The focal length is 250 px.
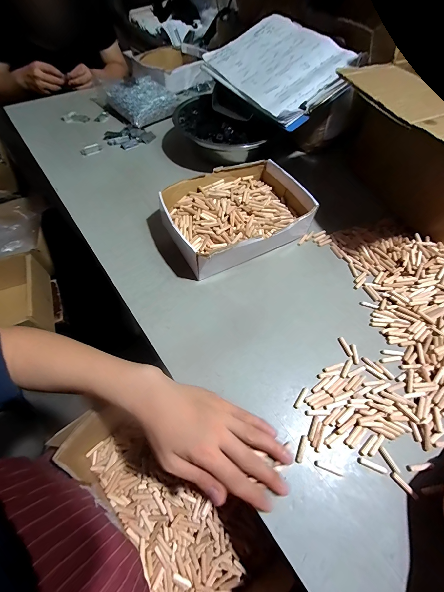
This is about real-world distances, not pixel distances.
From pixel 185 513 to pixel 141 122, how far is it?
806mm

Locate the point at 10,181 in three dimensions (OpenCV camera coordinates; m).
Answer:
(-0.697, -0.376, 0.834)

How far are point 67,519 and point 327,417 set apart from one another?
278mm

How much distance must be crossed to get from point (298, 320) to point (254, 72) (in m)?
0.54

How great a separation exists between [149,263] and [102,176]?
284 mm

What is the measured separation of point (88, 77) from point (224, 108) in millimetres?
555

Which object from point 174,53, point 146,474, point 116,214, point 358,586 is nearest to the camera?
point 358,586

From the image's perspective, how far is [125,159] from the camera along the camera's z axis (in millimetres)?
600

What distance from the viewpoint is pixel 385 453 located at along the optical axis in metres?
0.29

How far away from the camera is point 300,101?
0.49 meters

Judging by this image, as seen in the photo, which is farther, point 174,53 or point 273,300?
point 174,53

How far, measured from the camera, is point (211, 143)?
0.53 m

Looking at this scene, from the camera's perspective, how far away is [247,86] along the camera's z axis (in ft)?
1.74

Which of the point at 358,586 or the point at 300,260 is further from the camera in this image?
the point at 300,260

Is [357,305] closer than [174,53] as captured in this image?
Yes

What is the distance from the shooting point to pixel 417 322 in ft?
1.24

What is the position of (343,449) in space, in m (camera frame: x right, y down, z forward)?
(0.142, 0.180, 0.297)

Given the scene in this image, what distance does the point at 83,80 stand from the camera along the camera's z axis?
794mm

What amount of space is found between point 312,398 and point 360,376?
0.07 metres

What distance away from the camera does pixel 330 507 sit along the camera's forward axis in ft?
0.88

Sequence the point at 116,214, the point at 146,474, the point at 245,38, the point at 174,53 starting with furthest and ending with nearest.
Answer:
1. the point at 174,53
2. the point at 245,38
3. the point at 116,214
4. the point at 146,474

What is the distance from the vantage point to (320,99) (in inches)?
19.15

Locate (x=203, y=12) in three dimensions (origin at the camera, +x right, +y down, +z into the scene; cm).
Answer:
(-8.0, -122.7, 109.6)
